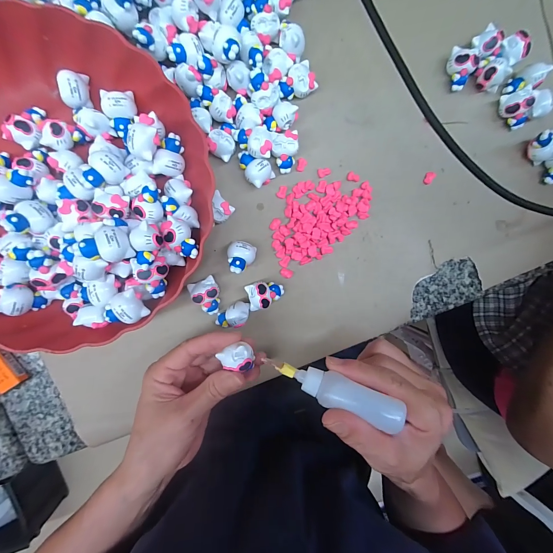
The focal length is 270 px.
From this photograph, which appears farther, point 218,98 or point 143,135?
point 218,98

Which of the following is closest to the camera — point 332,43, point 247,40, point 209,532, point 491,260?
point 209,532

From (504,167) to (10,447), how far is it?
0.567m

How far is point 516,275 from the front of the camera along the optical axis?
0.298 metres

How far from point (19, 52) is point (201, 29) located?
0.144 meters

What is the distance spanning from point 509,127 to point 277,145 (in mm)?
242

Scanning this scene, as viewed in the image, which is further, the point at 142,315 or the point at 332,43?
the point at 332,43

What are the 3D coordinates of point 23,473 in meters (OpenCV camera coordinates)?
(-0.767, 0.598, 0.832)

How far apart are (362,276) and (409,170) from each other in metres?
0.116

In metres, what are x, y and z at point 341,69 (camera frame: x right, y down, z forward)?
(0.063, -0.198, 0.263)

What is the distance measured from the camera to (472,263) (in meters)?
0.291

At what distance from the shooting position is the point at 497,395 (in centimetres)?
40.2

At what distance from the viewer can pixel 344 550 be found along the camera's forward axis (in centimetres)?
18.7

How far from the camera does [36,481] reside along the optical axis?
84.3 cm

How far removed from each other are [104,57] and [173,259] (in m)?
0.167

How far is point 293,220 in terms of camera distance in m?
0.267

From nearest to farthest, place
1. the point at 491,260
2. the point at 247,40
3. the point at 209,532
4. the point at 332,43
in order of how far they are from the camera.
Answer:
the point at 209,532 < the point at 247,40 < the point at 332,43 < the point at 491,260

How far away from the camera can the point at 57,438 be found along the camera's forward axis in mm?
268

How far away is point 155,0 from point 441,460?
1307 millimetres

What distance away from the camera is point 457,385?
1.736ft

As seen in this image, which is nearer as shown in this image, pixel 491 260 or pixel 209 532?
pixel 209 532

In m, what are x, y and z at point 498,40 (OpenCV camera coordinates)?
(0.207, -0.219, 0.255)

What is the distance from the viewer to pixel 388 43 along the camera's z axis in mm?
194
